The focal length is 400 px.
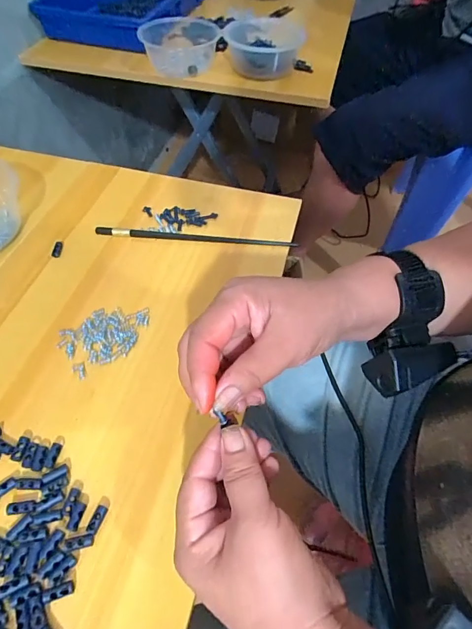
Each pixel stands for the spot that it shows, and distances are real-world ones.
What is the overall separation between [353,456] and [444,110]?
60.3 centimetres

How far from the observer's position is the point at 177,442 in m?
0.319

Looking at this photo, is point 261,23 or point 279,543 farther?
point 261,23

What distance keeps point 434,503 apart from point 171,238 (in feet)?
1.160

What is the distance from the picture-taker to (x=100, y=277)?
0.419 meters

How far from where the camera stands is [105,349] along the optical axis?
362mm

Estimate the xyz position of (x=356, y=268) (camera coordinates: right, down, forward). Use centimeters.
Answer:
(8.4, -3.2, 27.6)

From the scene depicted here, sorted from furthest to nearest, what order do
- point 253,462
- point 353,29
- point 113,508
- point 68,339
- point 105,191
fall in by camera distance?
point 353,29, point 105,191, point 68,339, point 113,508, point 253,462

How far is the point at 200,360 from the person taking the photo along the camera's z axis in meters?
0.230

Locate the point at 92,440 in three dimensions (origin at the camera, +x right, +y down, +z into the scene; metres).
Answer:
(-0.114, 0.100, 0.314)

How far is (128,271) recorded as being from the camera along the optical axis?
42.6 centimetres

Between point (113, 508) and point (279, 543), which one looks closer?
point (279, 543)

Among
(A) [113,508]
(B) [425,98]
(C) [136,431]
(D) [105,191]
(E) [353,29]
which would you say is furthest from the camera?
(E) [353,29]

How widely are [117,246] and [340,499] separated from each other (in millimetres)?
366

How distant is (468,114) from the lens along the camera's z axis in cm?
65.6

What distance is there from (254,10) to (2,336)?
0.916 m

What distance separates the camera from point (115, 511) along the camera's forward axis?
0.285 meters

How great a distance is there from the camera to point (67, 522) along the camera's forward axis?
276mm

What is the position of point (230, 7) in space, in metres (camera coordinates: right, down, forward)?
(-0.013, -0.686, 0.882)

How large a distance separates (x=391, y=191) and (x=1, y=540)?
1284 mm

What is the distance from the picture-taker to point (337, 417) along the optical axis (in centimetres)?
40.5

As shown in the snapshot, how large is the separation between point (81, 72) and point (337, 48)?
50.8 centimetres

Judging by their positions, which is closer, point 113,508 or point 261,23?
point 113,508
